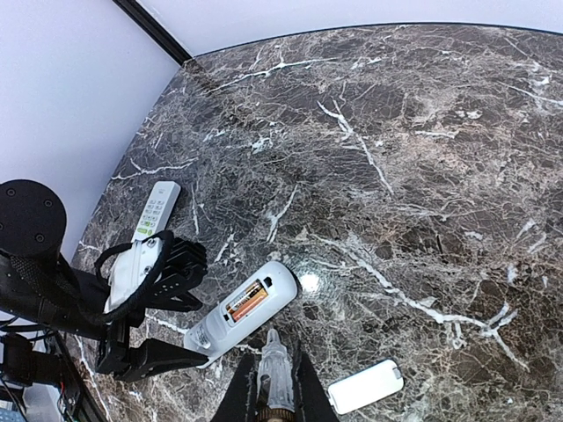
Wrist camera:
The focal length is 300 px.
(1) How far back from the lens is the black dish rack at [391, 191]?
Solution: I don't see the black dish rack anywhere in the frame.
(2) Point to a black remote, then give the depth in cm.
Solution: The camera can't see the black remote from here.
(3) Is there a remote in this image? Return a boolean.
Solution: true
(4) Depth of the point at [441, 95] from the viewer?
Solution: about 28.0 centimeters
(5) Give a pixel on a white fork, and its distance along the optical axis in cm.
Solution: There isn't a white fork in this view.
